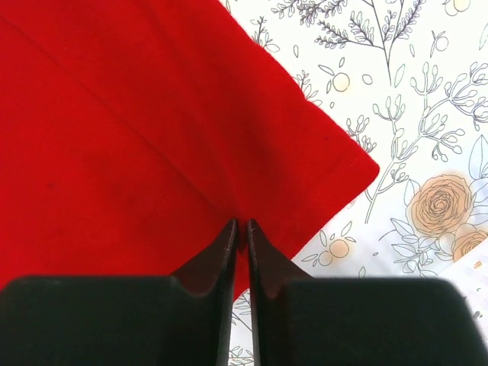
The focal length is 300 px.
(1) What is the distance between the camera and the red cloth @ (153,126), in mm? No need to be exact.
Solution: 145
(2) Forward distance along the approach axis, fingertips to the floral table cover @ (395,69), in mm? No need to be exact.
Solution: 62
(3) What lateral offset do the fingertips have to make up to be aligned with the floral table cover @ (395,69), in mm? No need to be exact.
Solution: 78 right
(4) Looking at the image, is the red cloth situated on the gripper's left or right?
Solution: left
